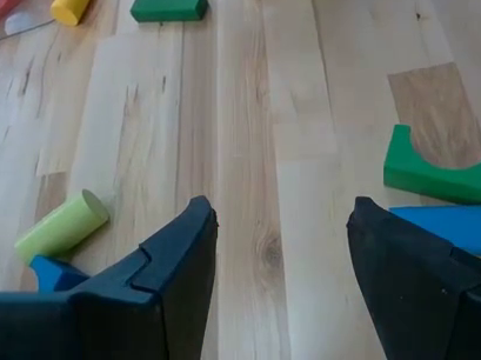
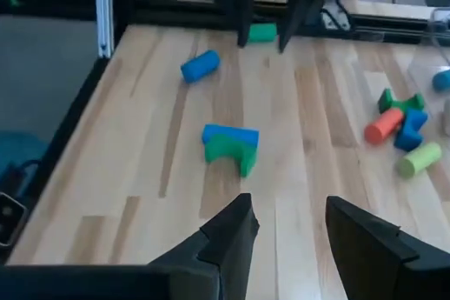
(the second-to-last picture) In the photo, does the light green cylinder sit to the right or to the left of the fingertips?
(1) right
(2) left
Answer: 2
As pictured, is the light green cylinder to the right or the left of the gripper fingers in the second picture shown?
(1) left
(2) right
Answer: 2
